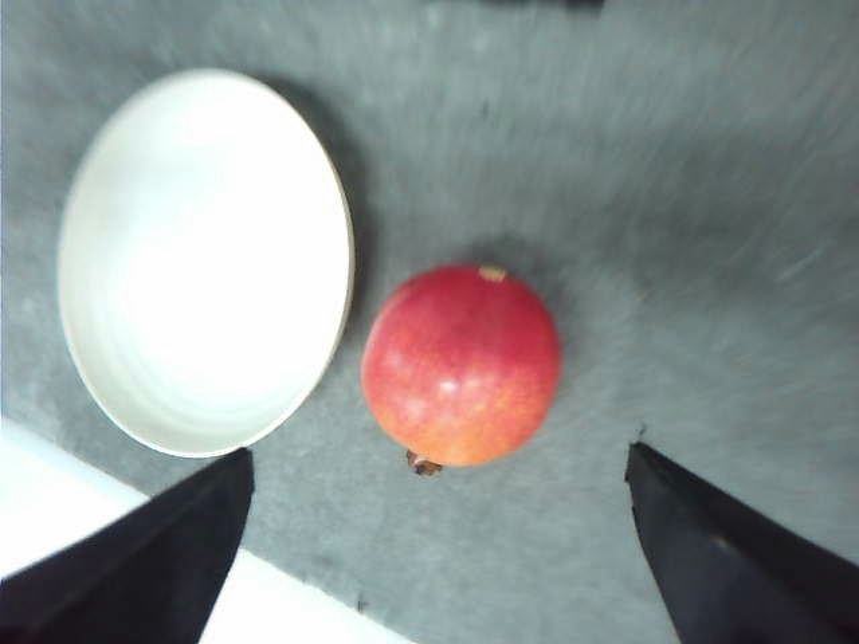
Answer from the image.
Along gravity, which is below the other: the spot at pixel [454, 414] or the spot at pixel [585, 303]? spot at pixel [585, 303]
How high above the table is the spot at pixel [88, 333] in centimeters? 2.0
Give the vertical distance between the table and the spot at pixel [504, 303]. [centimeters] 5.4
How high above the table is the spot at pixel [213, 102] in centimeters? 1.7
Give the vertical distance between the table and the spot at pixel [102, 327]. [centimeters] 1.6
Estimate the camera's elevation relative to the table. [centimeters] 26.7
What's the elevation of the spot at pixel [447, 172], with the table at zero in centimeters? 0.0
